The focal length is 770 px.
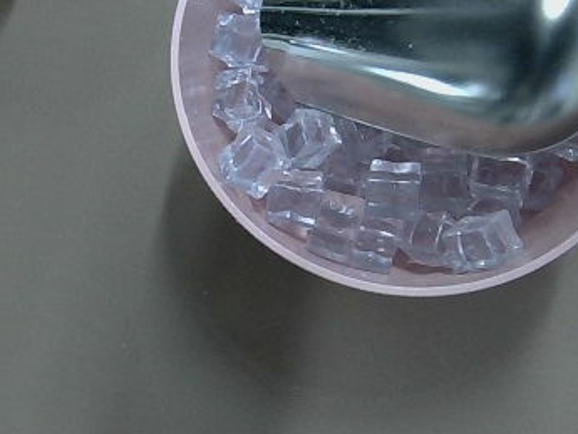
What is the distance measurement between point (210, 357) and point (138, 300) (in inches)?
1.87

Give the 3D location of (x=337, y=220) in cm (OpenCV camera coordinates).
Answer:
(2.2, 0.2, 34.7)

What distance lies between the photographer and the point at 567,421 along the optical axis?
1.254 ft

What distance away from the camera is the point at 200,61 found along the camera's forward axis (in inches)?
13.33

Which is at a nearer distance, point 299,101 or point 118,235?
point 299,101

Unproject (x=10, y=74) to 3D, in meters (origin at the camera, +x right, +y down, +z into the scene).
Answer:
(-0.151, -0.077, 0.421)

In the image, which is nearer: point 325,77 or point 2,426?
point 325,77

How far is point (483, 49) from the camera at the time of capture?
300mm

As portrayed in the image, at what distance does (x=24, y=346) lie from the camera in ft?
1.286

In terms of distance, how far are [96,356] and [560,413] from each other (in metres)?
0.234

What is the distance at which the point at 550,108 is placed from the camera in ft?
0.995

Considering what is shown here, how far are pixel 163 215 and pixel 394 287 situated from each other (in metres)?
0.149

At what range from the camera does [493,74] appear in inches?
11.88

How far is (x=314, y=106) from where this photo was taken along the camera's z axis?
0.344m

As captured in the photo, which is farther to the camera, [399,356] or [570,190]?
[399,356]

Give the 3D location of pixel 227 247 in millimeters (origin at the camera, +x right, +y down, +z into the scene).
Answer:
(-32, 16, 401)

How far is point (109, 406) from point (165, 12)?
0.213 meters

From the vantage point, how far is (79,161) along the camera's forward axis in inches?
16.18

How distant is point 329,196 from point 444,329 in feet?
0.325

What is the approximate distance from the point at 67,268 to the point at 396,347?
174 millimetres

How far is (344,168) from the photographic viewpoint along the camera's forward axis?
0.350m
